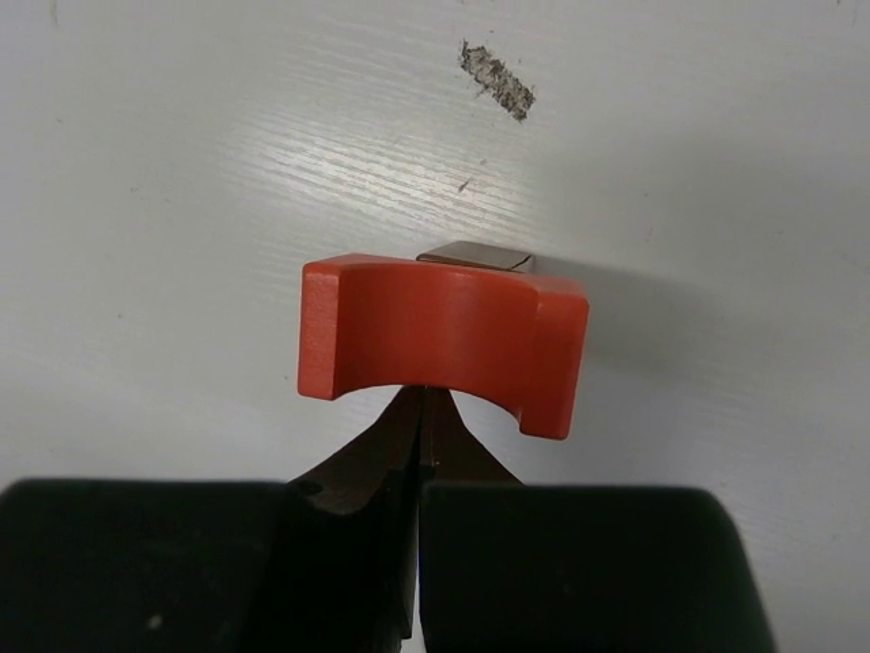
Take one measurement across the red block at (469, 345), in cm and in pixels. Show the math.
Physical size ~ 5.8 cm
Edge pixels: (301, 321), (579, 362)
Size in the image = sqrt((579 - 301)**2 + (362 - 321)**2) = 281 px
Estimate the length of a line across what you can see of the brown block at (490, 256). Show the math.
Physical size ~ 3.6 cm
Edge pixels: (431, 249), (535, 262)
Size in the image = sqrt((535 - 431)**2 + (262 - 249)**2) = 105 px
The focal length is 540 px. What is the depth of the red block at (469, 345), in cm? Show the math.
Distance from the camera = focal length * physical size / size in the image = 540 * 5.8 / 281 = 11.1 cm
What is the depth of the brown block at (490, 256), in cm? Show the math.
Distance from the camera = focal length * physical size / size in the image = 540 * 3.6 / 105 = 18.5 cm
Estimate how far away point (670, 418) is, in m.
0.190
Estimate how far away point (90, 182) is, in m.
0.216
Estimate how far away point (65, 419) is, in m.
0.242
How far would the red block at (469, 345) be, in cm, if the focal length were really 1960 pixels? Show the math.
Distance from the camera = focal length * physical size / size in the image = 1960 * 5.8 / 281 = 40.5 cm
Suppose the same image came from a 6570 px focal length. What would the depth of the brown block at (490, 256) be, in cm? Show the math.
Distance from the camera = focal length * physical size / size in the image = 6570 * 3.6 / 105 = 225.3 cm
